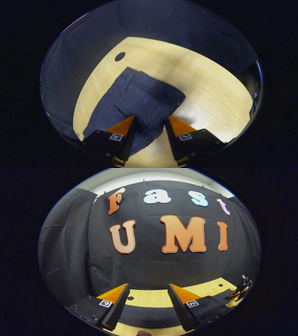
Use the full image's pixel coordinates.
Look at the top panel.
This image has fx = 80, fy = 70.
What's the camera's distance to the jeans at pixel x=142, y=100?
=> 6.2 in.
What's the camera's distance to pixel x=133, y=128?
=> 3.9 in.
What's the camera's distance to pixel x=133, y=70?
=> 8.0 in.
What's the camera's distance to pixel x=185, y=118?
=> 4.9 in.
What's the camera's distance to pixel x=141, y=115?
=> 5.6 in.
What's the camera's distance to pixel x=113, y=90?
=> 7.8 in.
